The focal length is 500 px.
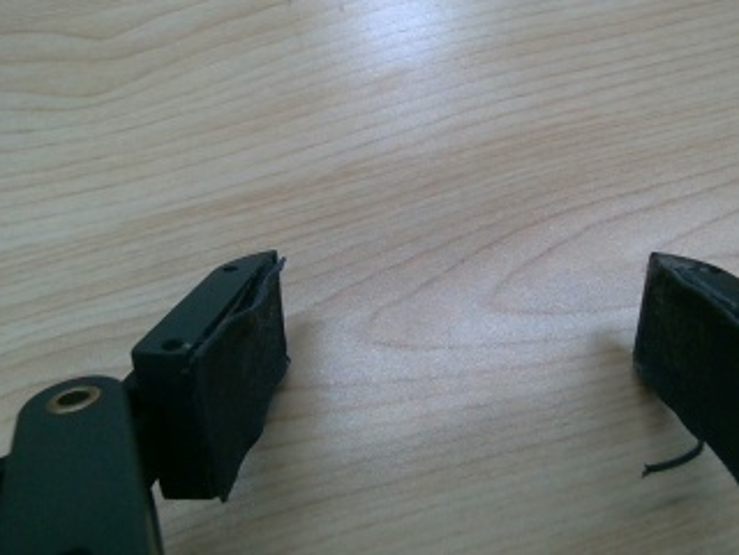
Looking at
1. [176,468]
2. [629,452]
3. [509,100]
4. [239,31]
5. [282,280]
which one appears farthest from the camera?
[239,31]

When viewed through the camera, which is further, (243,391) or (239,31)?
(239,31)

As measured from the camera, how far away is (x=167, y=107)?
149 millimetres

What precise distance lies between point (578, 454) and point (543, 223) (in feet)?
0.180

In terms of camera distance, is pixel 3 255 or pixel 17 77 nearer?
pixel 3 255

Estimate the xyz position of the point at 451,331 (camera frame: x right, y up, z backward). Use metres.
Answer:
(0.018, -0.012, -0.110)

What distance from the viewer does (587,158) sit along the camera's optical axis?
12.9 centimetres

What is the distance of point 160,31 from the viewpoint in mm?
164

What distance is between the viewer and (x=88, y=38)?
165 millimetres

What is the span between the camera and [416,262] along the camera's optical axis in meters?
0.119

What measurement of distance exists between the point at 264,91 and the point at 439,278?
0.079 m

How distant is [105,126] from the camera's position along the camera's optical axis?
148 mm

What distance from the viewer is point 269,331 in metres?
0.085

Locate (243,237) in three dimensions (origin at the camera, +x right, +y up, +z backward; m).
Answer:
(-0.031, 0.010, -0.127)

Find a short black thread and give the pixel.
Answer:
[670,459]

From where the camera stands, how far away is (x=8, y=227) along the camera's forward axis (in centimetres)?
13.4

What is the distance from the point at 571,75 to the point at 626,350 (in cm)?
8.5

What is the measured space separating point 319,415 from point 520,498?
0.141ft
